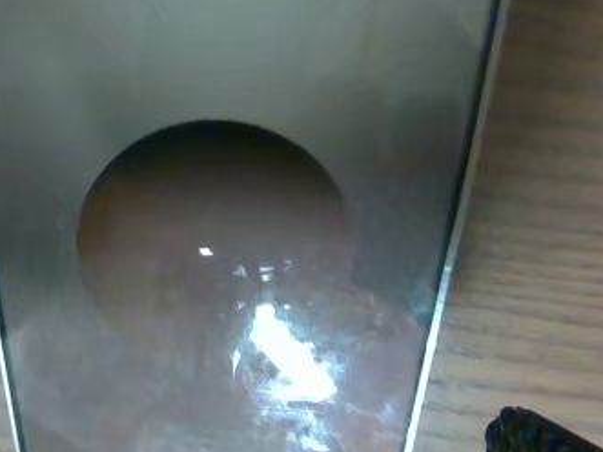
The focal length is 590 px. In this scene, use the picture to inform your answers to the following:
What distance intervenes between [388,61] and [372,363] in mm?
55

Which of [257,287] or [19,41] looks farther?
[257,287]

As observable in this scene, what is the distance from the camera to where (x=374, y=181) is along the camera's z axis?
0.096 metres

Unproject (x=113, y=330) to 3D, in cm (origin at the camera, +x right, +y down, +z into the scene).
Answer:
(-3.3, 1.8, 10.0)

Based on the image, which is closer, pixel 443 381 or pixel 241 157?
pixel 241 157

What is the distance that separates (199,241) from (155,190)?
11 millimetres

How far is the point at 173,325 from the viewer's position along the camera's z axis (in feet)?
0.332

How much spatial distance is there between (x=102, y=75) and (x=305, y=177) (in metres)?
0.034

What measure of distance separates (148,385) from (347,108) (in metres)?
0.061

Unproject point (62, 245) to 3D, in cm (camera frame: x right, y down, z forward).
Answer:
(-3.9, 0.3, 9.2)

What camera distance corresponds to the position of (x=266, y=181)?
92 mm

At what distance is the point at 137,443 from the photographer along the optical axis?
112 millimetres

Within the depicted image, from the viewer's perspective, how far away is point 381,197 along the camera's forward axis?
9.7 cm

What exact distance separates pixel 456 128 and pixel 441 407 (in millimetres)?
62

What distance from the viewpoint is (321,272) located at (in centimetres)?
10.1

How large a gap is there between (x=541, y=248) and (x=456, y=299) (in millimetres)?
17

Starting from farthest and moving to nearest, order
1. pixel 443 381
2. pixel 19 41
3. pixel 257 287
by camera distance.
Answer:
pixel 443 381 → pixel 257 287 → pixel 19 41

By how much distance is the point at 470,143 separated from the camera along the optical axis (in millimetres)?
97

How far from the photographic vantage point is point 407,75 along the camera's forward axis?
8.9cm

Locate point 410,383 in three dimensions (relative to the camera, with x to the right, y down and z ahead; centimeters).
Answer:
(2.0, 3.0, 11.7)

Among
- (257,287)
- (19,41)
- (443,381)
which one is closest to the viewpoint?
(19,41)

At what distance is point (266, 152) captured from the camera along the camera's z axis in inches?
3.55
